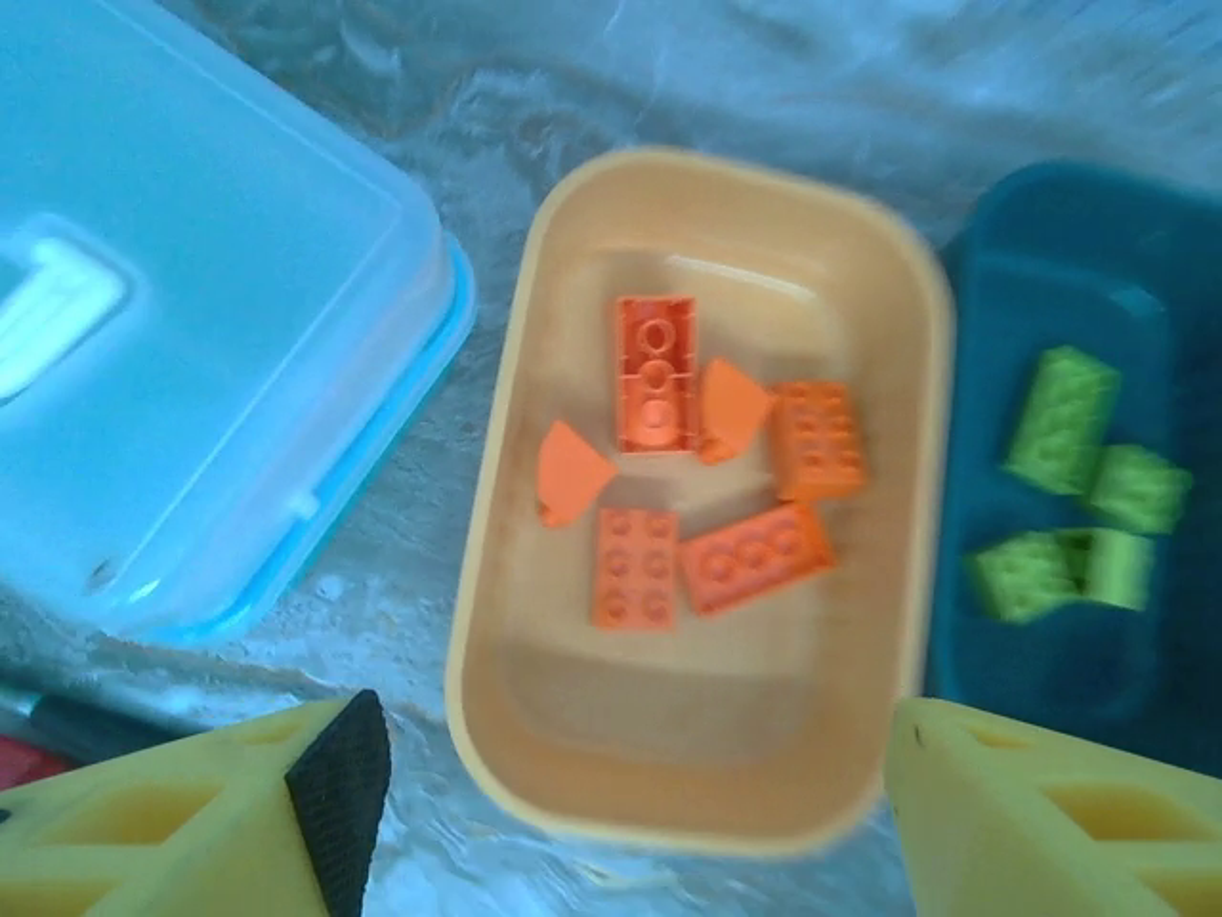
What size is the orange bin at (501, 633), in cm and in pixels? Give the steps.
True span ≈ 24.2 cm
Edge pixels: (659, 844), (757, 171)
Span in pixels = √((757 - 659)² + (844 - 171)²) = 680 px
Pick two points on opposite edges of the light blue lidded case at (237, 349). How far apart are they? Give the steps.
True span ≈ 16.3 cm
Edge pixels: (237, 60), (237, 633)
Span in pixels = 633 - 60 = 573 px
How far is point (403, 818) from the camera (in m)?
0.295
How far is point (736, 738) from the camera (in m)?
0.315
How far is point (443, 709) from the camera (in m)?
0.303
